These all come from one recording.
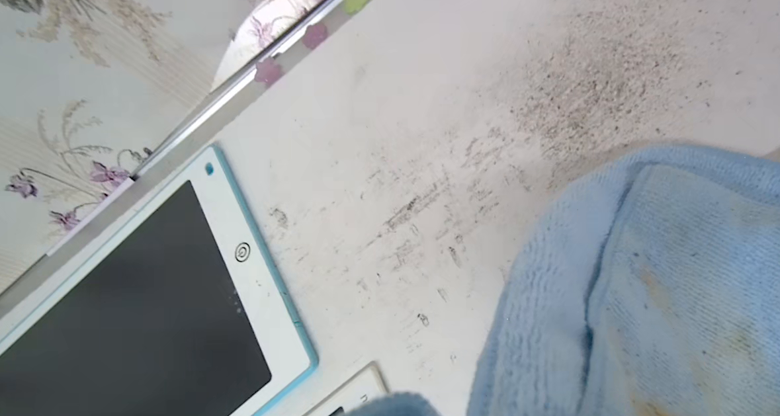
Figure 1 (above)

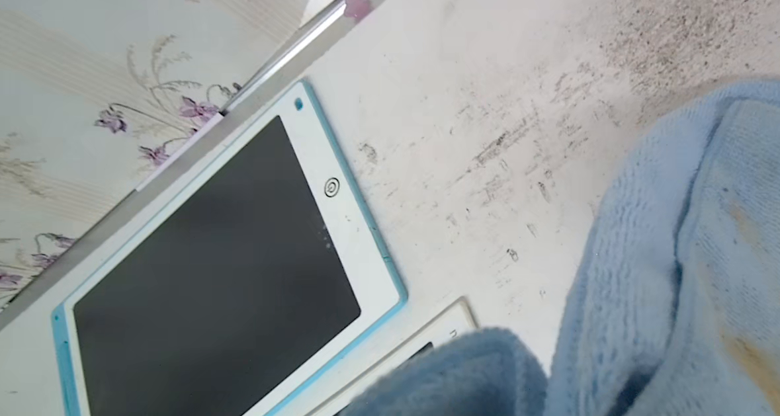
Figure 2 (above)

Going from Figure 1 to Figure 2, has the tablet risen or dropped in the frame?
risen
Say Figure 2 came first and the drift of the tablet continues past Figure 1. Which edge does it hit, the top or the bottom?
the bottom
